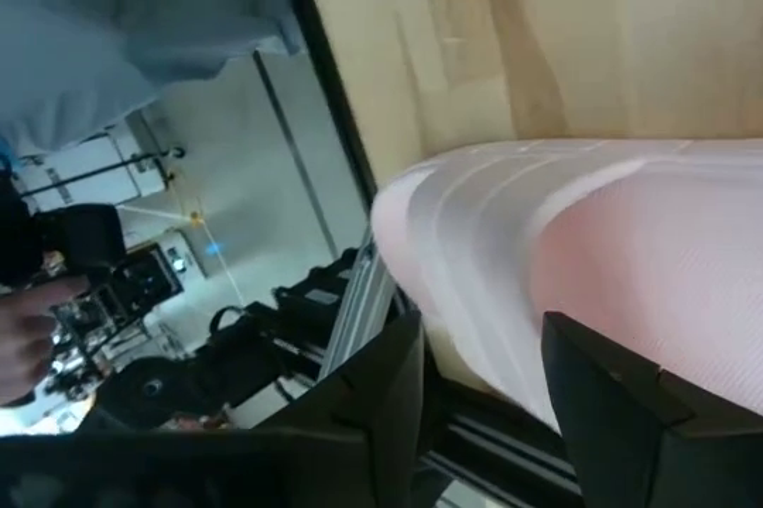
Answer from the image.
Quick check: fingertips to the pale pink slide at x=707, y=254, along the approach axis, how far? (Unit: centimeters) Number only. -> 3.7
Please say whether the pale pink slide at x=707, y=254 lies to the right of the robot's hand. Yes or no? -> Yes
